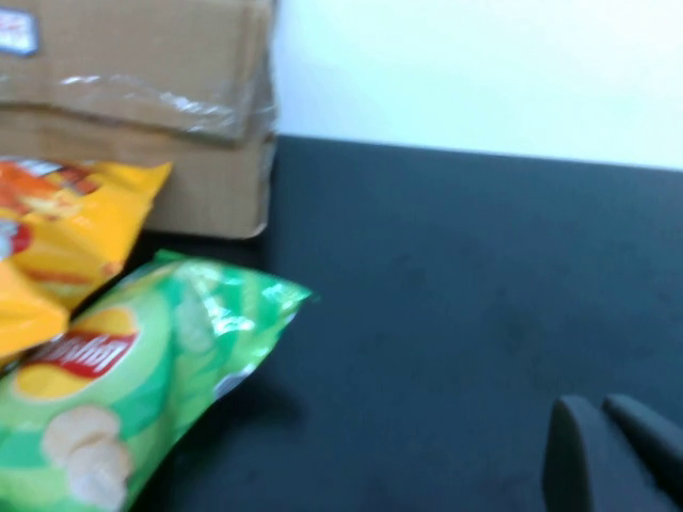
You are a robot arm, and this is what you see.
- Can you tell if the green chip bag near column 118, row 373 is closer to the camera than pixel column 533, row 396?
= yes
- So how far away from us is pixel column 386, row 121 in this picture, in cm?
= 65.6
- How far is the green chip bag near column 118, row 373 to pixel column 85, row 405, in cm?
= 2.3
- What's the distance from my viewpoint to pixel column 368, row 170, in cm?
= 62.0
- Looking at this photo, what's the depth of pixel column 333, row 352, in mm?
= 435
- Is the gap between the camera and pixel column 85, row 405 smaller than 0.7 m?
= yes
